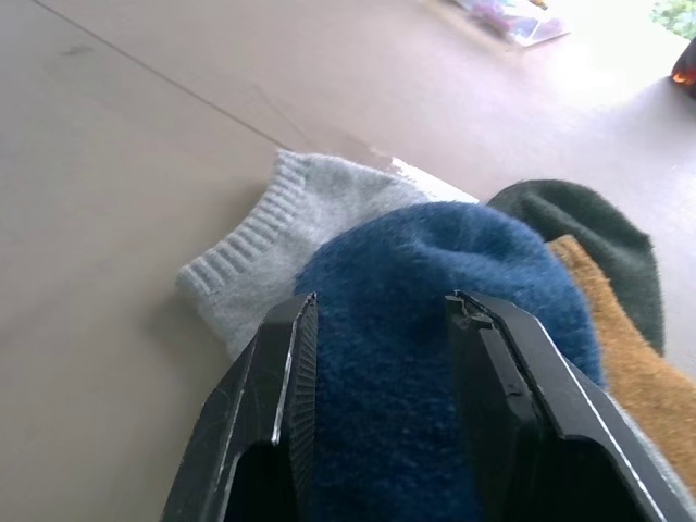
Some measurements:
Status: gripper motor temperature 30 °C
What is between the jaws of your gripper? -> A blue sock
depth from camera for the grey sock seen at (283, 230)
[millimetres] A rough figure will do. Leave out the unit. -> 141
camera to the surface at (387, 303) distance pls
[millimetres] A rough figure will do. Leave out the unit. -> 103
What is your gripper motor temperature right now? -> 30 °C
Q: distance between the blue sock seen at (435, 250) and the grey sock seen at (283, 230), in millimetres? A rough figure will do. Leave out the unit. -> 55
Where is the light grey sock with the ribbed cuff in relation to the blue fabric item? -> The light grey sock is next to the blue one, partly behind it on the left.
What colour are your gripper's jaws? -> Black
